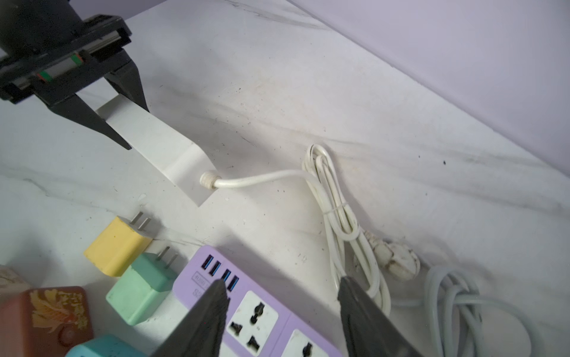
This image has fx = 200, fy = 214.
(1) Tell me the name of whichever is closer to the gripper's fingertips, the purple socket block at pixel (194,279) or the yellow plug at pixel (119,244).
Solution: the purple socket block
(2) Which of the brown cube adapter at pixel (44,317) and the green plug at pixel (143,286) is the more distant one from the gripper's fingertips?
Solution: the brown cube adapter
